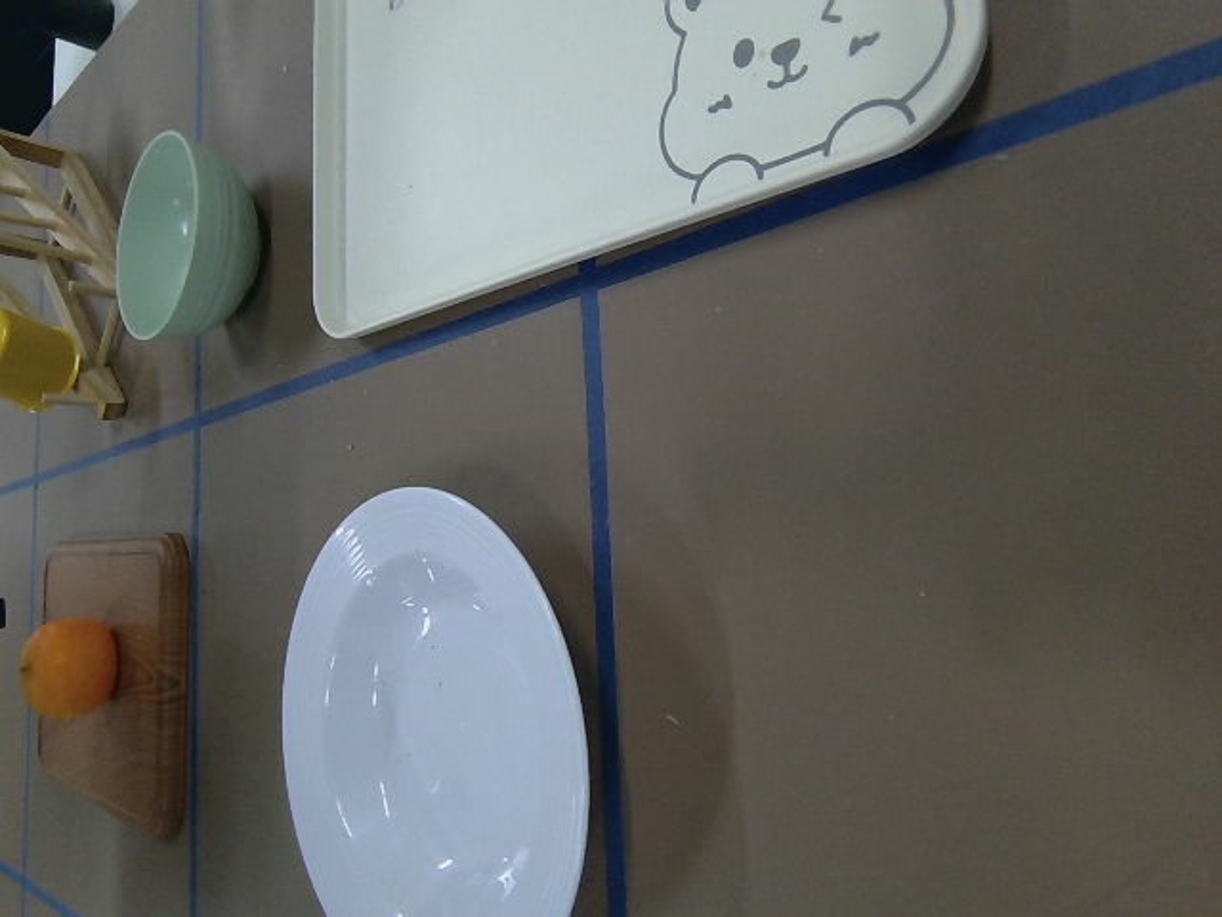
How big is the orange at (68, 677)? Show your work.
Real span ≈ 7.3 cm
Opposite edges: (68, 619), (68, 717)
Span in the image = 717 - 619 = 98 px
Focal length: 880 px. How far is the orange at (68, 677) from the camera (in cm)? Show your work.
Distance from the camera = focal length * real span / span in the image = 880 * 7.3 / 98 = 65.6 cm
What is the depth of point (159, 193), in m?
0.604
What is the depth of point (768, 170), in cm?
31.1
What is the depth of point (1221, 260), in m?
0.221
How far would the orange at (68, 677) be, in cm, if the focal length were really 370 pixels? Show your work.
Distance from the camera = focal length * real span / span in the image = 370 * 7.3 / 98 = 27.6 cm
